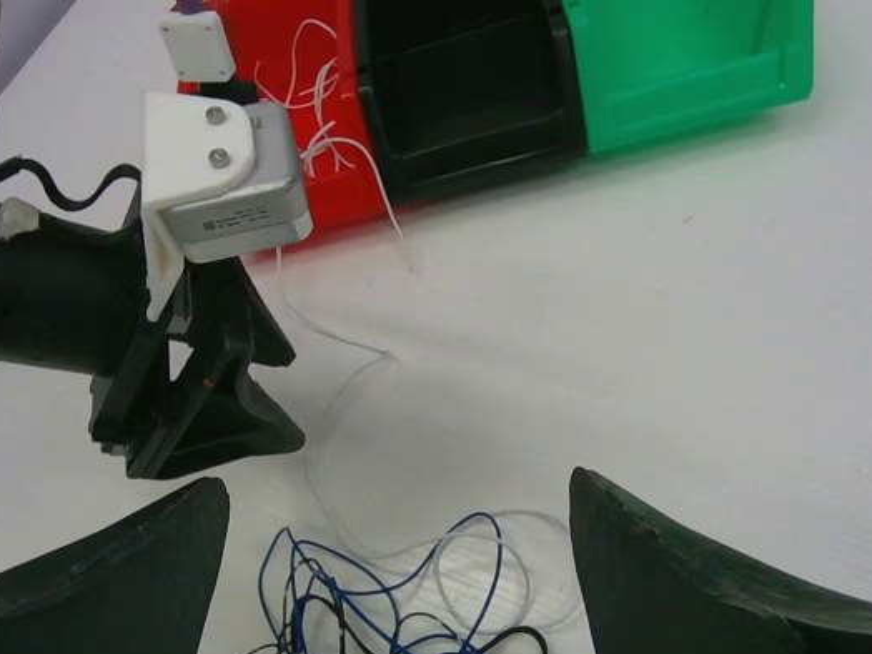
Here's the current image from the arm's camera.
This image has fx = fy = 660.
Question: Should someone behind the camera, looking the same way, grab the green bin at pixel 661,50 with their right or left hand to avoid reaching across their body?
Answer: right

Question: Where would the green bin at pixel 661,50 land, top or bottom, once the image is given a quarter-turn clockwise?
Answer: bottom

